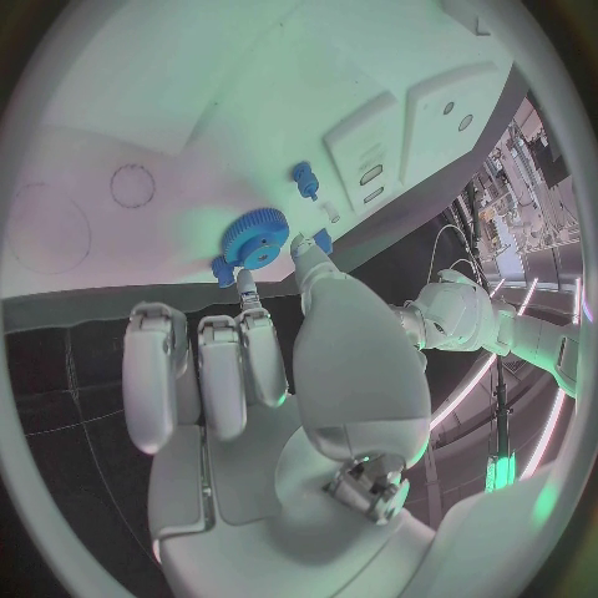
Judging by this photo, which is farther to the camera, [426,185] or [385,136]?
[426,185]

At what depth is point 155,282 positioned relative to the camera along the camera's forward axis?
0.12 metres

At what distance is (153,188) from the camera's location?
61 mm

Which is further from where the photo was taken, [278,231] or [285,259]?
[285,259]

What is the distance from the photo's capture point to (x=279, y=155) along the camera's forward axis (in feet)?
0.28

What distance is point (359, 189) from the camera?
140 mm

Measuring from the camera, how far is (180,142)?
0.05m

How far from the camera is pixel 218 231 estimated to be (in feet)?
0.39

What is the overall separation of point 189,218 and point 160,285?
0.08 m

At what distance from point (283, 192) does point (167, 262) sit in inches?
4.09

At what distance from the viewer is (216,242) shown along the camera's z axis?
5.06 inches

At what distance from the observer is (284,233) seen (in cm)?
14.3

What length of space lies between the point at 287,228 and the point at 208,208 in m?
0.07

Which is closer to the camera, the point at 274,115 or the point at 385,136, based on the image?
the point at 274,115

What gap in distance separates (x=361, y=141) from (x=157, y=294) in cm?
21.7

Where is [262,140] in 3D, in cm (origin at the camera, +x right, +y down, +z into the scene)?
(-1.6, -6.7, 7.2)

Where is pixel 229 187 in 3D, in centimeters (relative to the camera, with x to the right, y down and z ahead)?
(-3.9, -5.5, 9.0)

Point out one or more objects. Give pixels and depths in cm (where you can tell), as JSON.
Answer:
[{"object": "blue gear", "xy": [254, 232], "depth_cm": 12.2}, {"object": "small blue peg", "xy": [303, 178], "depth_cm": 10.0}, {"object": "raised white block", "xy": [374, 156], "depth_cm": 10.5}, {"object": "task board", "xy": [162, 137]}]
